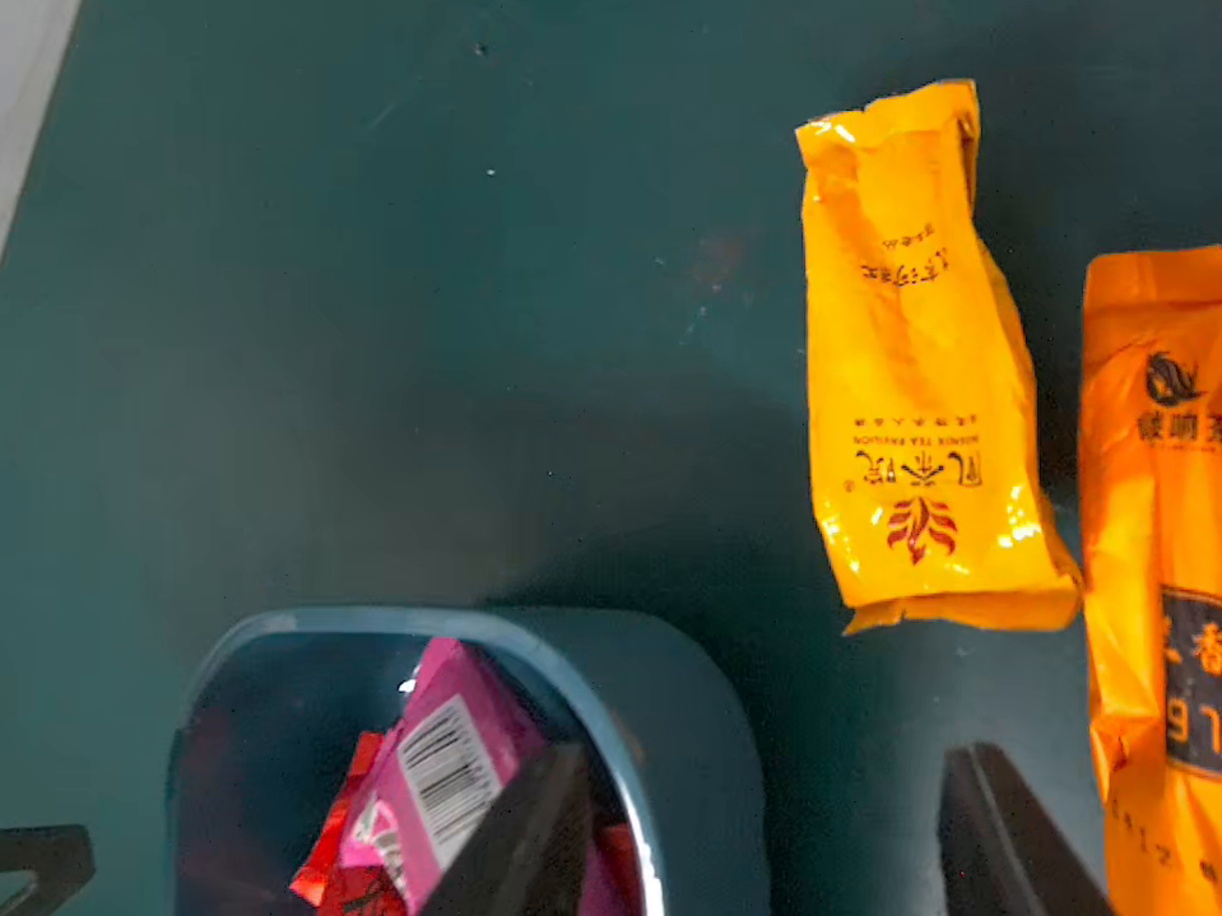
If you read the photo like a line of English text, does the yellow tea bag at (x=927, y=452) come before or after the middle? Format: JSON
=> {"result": "after"}
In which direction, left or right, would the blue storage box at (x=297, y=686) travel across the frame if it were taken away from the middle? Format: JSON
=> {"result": "left"}
